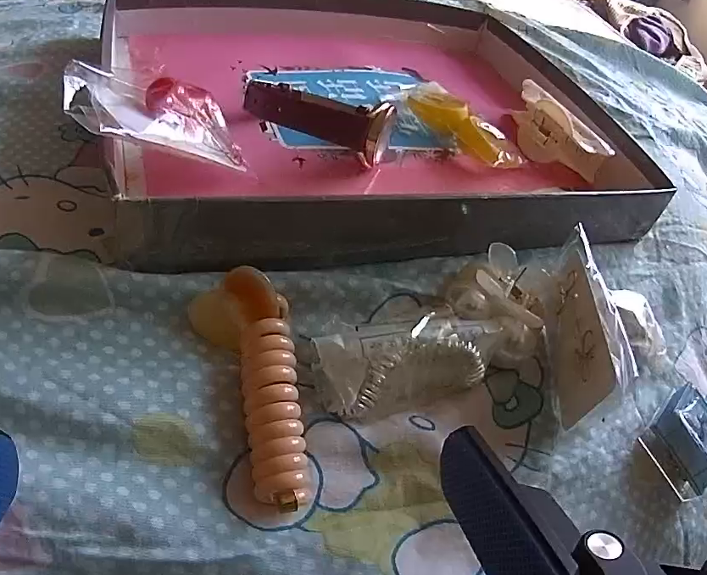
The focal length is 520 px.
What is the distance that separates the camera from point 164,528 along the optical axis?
12.9 cm

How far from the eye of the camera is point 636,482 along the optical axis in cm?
19.0

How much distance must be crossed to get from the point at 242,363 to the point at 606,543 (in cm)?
12.2

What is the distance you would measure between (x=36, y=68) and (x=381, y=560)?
298 millimetres

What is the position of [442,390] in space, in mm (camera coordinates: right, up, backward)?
(33, -37, -187)

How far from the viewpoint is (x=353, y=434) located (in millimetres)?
169

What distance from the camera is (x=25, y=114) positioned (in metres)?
0.219

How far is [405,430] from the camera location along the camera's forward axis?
175mm

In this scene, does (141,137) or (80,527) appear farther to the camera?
(141,137)

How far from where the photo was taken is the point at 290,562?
0.135 metres

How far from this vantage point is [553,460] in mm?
184

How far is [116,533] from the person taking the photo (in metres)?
0.123

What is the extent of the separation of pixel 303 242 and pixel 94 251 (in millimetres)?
79

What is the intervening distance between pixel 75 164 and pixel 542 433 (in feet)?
0.754

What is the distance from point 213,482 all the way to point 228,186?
0.126m

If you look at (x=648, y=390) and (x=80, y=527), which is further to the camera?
(x=648, y=390)

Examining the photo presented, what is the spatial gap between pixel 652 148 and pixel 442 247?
11.70 inches

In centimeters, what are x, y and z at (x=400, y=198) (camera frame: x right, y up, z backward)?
(1.7, 3.1, -18.0)

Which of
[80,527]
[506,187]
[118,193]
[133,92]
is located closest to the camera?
[80,527]

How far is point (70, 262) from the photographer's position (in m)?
0.156

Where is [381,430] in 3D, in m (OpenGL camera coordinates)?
(0.011, -0.048, -0.173)

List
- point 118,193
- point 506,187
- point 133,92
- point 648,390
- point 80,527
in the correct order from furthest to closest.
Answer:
point 506,187, point 648,390, point 133,92, point 118,193, point 80,527

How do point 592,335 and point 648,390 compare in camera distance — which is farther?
point 648,390
